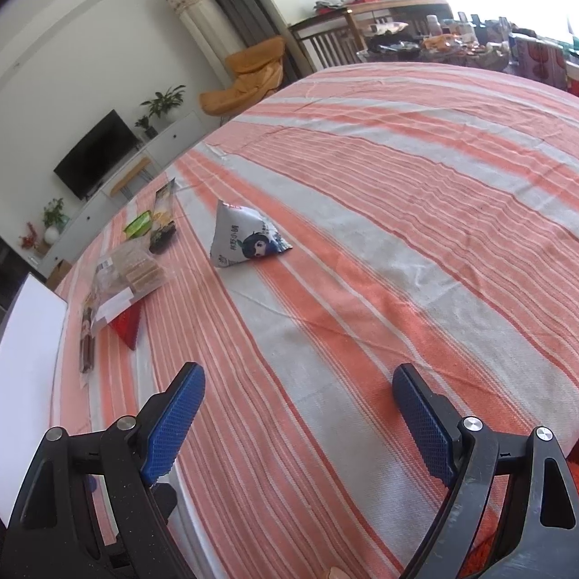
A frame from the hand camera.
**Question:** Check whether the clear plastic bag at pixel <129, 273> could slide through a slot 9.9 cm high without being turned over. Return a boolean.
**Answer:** True

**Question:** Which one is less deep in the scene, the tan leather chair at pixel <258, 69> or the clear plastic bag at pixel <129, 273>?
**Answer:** The clear plastic bag

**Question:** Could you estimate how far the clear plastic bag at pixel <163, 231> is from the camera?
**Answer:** 29.9 cm

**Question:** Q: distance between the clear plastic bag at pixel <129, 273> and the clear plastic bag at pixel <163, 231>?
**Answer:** 7.8 cm

